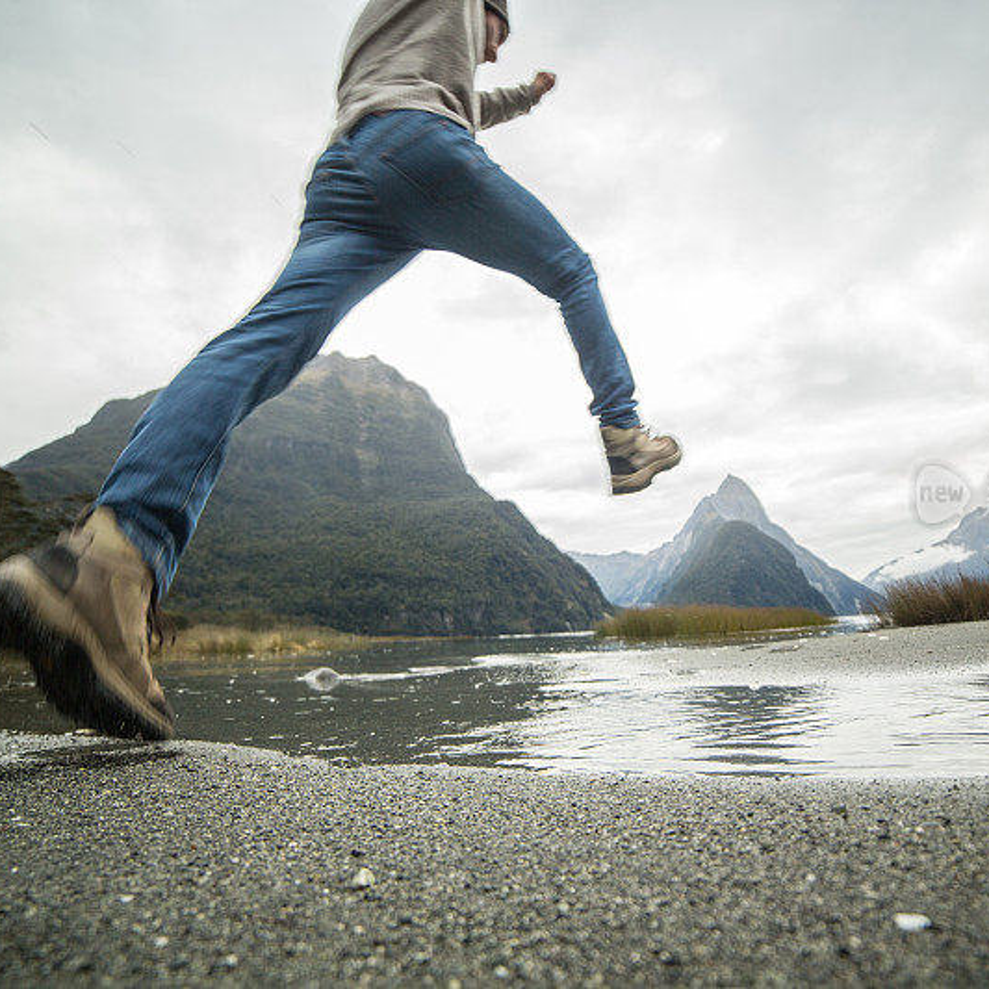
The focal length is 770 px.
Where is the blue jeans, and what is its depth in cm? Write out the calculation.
Location: (327, 281)
Endpoints: (97, 500), (520, 188)
Size in the image = √((520 - 97)² + (500 - 188)²) = 526 px
Real size ≈ 76.3 cm
Depth = focal length × real size / size in the image = 770 × 76.3 / 526 = 111.7 cm
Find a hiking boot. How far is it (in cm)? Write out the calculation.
Location: (78, 626)
Endpoints: (25, 553), (162, 737)
Size in the image = √((162 - 25)² + (737 - 553)²) = 229 px
Real size ≈ 25.6 cm
Depth = focal length × real size / size in the image = 770 × 25.6 / 229 = 86.1 cm
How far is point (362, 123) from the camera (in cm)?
113.7
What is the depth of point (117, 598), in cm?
87.3
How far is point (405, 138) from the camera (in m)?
1.095
